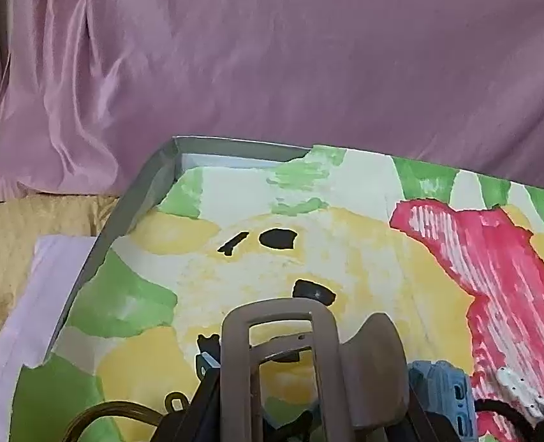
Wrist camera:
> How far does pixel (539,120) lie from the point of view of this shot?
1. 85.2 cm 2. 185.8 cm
1.
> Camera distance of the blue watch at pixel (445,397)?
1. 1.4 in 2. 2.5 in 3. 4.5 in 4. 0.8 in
3.
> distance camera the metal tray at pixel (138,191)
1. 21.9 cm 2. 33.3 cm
1.
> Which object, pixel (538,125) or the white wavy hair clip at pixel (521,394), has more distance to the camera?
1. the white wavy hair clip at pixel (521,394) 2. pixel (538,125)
2.
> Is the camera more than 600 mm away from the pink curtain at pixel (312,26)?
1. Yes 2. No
1.
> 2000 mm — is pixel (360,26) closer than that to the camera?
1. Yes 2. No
1.
